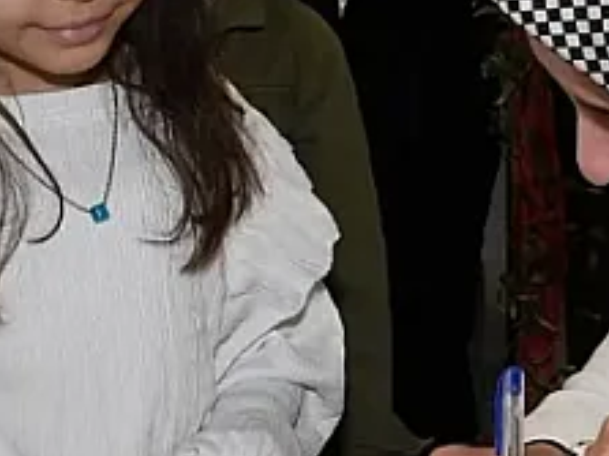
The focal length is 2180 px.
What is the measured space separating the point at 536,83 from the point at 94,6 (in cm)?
180

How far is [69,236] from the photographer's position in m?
2.04

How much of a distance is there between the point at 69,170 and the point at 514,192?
184cm

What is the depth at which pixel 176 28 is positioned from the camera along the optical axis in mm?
2136

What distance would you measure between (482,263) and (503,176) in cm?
16

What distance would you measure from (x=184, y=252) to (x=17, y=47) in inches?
9.7

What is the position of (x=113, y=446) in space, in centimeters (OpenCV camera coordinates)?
(-18, 20, 204)

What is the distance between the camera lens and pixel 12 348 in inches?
79.2

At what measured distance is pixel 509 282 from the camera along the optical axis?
382 centimetres

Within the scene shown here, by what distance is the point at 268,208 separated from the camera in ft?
7.05

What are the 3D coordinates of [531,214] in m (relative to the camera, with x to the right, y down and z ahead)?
(0.40, -0.02, 3.80)

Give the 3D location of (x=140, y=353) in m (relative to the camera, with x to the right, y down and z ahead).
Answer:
(-0.15, 0.12, 2.05)

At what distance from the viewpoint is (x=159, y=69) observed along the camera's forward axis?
2128 millimetres

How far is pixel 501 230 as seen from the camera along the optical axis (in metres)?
3.86

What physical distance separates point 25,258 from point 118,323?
0.10m

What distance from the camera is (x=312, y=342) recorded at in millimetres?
2161

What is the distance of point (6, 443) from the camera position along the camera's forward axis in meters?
2.01
